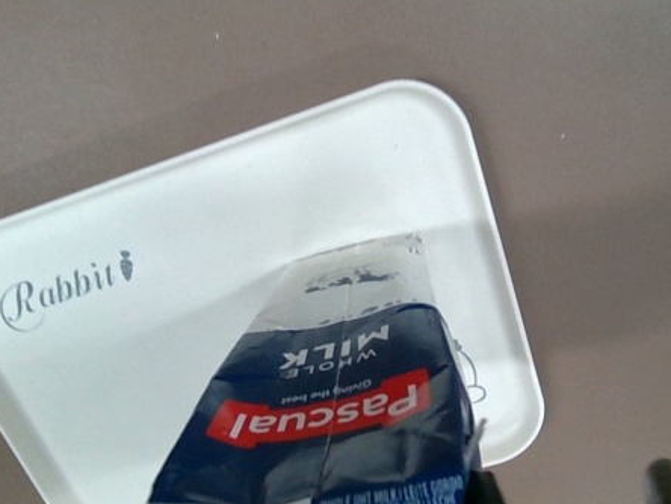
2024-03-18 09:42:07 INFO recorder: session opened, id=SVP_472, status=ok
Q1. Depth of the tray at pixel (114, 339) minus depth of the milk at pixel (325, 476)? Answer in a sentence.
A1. The camera's distance to the tray at pixel (114, 339) is greater than its distance to the milk at pixel (325, 476) by 21.4 cm.

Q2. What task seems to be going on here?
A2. A milk carton seems to be being picked up from or placed on a tray.

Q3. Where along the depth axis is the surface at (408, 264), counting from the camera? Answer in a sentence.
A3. From the viewpoint of this photo, the surface at (408, 264) is 25.4 cm away.

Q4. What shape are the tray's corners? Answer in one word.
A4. Rounded

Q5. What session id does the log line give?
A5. SVP_472

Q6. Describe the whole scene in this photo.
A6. A blue and white Pascual whole milk carton appears upside down over a white tray with rounded corners. The tray has the word "Rabbit" printed on it beside a small carrot drawing. It rests on a plain brownish surface.

